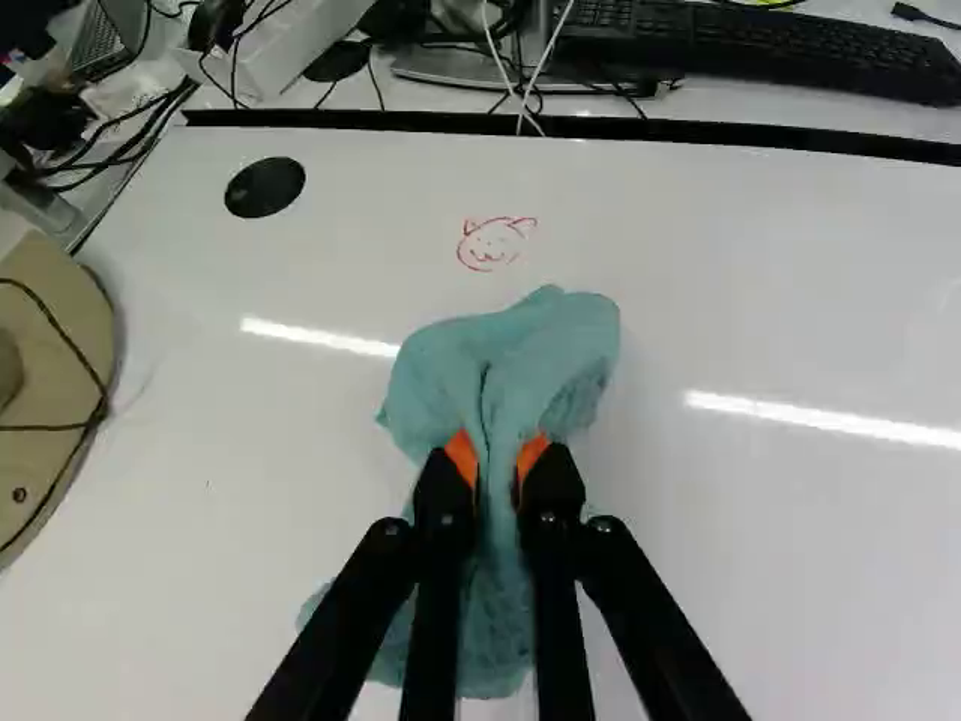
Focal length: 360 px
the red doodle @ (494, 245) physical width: 6.3 centimeters
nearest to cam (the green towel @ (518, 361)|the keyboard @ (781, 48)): The green towel
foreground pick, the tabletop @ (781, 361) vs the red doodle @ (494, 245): The tabletop
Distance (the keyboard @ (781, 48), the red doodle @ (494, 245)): 37.1 centimeters
